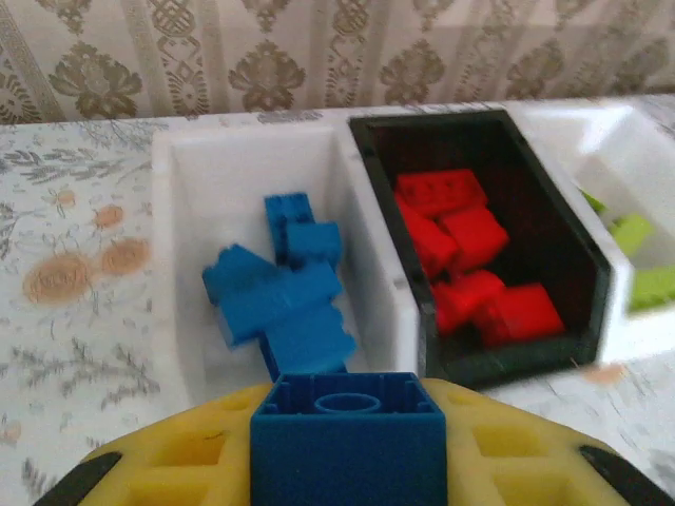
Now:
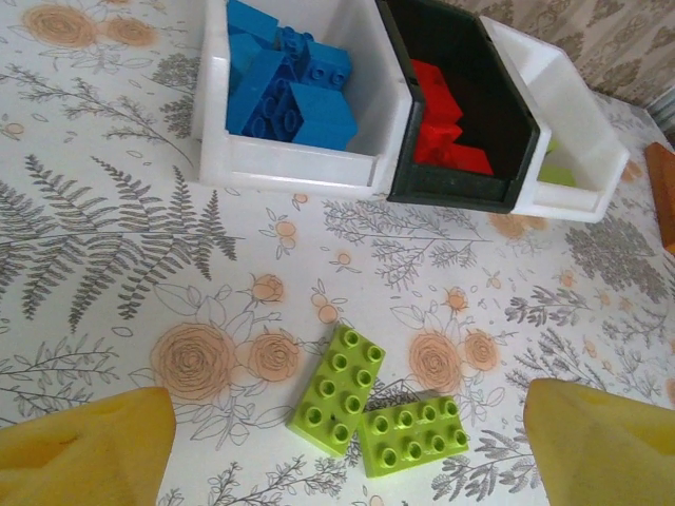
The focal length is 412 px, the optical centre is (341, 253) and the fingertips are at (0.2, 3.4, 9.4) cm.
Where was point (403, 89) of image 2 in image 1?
[404, 295]
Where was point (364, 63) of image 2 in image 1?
[359, 246]
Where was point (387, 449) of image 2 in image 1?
out of view
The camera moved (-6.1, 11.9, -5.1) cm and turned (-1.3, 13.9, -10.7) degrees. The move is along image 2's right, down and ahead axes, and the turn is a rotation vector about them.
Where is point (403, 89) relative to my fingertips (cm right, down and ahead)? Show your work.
Same point in image 1: (404, 295)
Lens distortion: small
With the camera's turn undone = (404, 295) rotated by (1.3, -13.9, 10.7) degrees = (296, 287)
Disparity in y = 287 - 89 = 198 px
Pixels from centre = 287 - 253 = 34 px
Depth = (focal length × move down - pixels from centre × move ahead) / disparity = (412 × 11.9 - 34 × (-5.1)) / 198 = (4902.8 - (-173.4)) / 198 = 5076.2 / 198 = 25.6 cm
Right of the camera = (x - centre x) × depth / focal length = (403 - 341) × 25.6 / 412 = 3.9 cm
Down from the camera = (y - centre y) × depth / focal length = (89 - 253) × 25.6 / 412 = -10.2 cm
From the fingertips = (right, down, depth) - fingertips = (3.9, -10.2, 25.6) - (0.2, 3.4, 9.4) = (3.7, -13.6, 16.2) cm
Would closing now pinch that exact spot? no
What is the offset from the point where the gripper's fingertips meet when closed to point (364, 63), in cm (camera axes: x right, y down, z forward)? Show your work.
Same point in image 1: (359, 246)
Lens distortion: small
With the camera's turn undone = (359, 246) rotated by (1.3, -13.9, 10.7) degrees = (260, 230)
Disparity in y = 230 - 63 = 167 px
Pixels from centre = 230 - 253 = -23 px
Depth = (focal length × move down - pixels from centre × move ahead) / disparity = (412 × 11.9 - (-23) × (-5.1)) / 167 = (4902.8 - 117.3) / 167 = 4785.5 / 167 = 28.7 cm
Right of the camera = (x - centre x) × depth / focal length = (364 - 341) × 28.7 / 412 = 1.6 cm
Down from the camera = (y - centre y) × depth / focal length = (63 - 253) × 28.7 / 412 = -13.2 cm
From the fingertips = (right, down, depth) - fingertips = (1.6, -13.2, 28.7) - (0.2, 3.4, 9.4) = (1.4, -16.6, 19.3) cm
Would closing now pinch that exact spot? no
